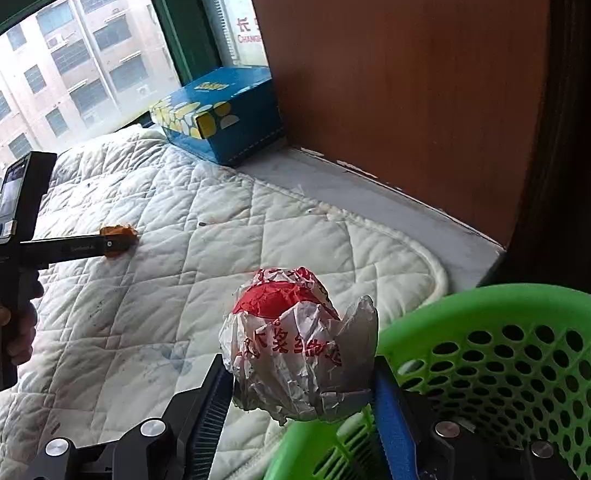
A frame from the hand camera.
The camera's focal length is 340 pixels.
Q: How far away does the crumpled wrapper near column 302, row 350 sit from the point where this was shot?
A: Approx. 9.9 centimeters.
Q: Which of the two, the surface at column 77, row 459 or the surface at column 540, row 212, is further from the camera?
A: The surface at column 540, row 212.
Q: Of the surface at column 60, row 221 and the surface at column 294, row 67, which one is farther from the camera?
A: The surface at column 60, row 221.
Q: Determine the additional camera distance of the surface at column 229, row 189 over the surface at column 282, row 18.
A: Approx. 9.2 centimeters.
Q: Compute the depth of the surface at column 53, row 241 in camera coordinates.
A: Approx. 23.2 centimeters.
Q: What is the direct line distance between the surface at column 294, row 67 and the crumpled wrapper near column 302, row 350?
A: Approx. 31.9 centimeters.
